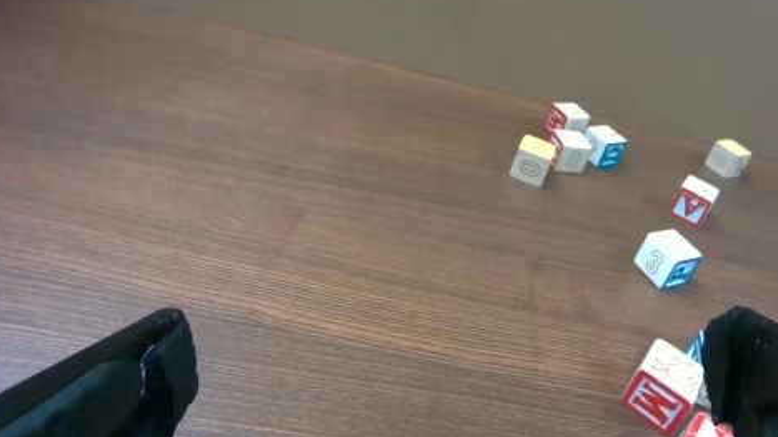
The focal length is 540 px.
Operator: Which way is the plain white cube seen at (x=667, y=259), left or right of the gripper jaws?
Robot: right
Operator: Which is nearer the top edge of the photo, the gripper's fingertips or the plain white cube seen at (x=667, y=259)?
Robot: the plain white cube seen at (x=667, y=259)
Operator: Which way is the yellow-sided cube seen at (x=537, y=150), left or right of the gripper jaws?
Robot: right
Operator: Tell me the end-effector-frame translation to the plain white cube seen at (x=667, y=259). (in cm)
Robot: right by 15.0 centimeters; down by 17.3 centimeters; forward by 24.4 centimeters
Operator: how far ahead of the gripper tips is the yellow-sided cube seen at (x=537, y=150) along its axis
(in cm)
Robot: approx. 34.9 centimeters
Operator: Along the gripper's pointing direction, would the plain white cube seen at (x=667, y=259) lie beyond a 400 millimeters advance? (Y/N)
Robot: N
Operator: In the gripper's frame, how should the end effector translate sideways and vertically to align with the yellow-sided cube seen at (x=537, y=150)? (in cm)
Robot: right by 6.7 centimeters; down by 13.9 centimeters
